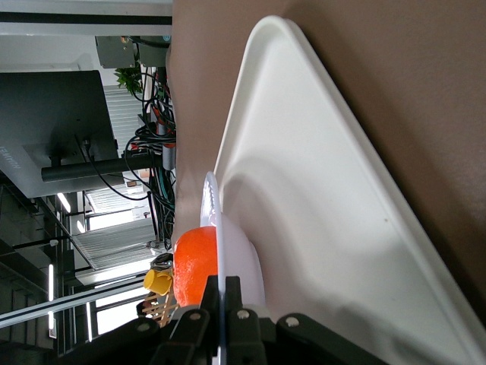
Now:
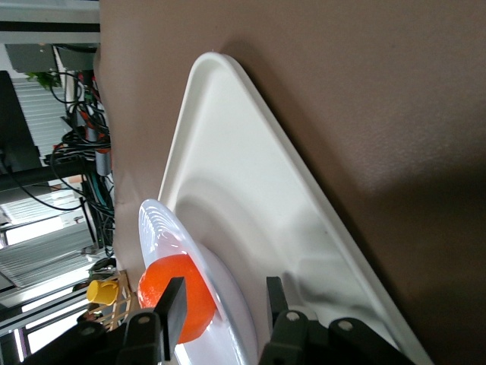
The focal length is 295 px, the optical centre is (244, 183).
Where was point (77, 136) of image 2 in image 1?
[148, 131]
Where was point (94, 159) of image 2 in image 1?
[161, 153]
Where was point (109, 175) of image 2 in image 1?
[173, 169]
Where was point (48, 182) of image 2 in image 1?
[122, 173]
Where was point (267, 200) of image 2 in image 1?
[319, 182]
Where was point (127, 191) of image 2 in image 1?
[186, 185]
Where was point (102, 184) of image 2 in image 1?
[166, 178]
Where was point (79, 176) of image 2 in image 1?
[148, 171]
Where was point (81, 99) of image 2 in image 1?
[155, 96]
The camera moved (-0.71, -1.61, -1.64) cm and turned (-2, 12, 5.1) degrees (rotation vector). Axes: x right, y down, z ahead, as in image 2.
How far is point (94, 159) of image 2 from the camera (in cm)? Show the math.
Same point in image 1: (161, 153)
Lens distortion: small
Corrected for the turn = (161, 153) rotated by (2, -12, -5.1) degrees = (85, 151)
Shift in x = 85 − 94 = -9 px, too small to triangulate
Depth by eye ≈ 67.0 cm
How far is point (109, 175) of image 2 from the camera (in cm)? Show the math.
Same point in image 1: (173, 169)
Lens distortion: small
Corrected for the turn = (173, 169) rotated by (2, -12, -5.1) degrees = (101, 167)
Shift in x = 101 − 109 = -8 px, too small to triangulate
Depth by eye ≈ 69.9 cm
